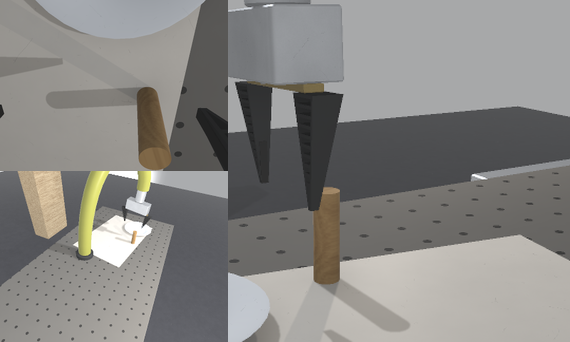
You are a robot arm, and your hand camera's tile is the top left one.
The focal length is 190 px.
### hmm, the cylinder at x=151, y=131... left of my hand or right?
The cylinder at x=151, y=131? right.

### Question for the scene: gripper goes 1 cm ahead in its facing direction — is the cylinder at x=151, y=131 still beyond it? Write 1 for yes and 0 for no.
1

